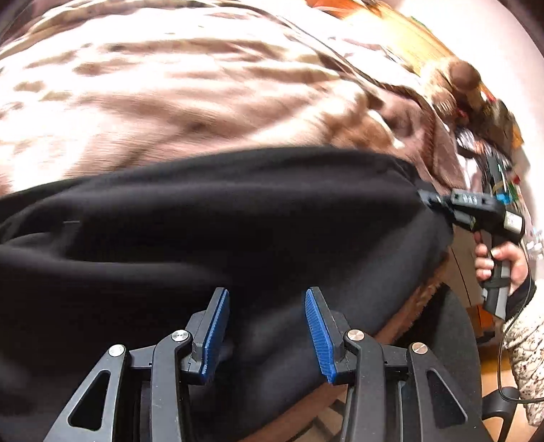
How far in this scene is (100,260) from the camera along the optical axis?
108 millimetres

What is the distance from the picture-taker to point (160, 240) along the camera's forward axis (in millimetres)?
125

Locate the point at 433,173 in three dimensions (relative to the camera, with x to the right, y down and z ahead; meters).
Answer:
(0.350, -0.109, 0.375)

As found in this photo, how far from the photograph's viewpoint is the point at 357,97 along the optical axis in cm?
40.2

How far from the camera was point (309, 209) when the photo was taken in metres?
0.16

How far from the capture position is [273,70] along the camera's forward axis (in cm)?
34.4

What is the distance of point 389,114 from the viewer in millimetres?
444

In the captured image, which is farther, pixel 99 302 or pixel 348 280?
pixel 348 280

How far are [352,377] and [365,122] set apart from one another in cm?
42.3

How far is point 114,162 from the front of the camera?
0.503ft

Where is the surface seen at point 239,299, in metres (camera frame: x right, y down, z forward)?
(-0.021, 0.050, 0.134)

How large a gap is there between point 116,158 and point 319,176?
0.593ft

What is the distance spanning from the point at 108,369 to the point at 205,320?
0.155 ft

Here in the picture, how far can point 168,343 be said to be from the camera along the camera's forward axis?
66 millimetres

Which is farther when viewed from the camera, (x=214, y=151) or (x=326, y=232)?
(x=214, y=151)

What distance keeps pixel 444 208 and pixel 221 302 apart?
33.0 cm

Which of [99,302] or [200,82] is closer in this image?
[99,302]
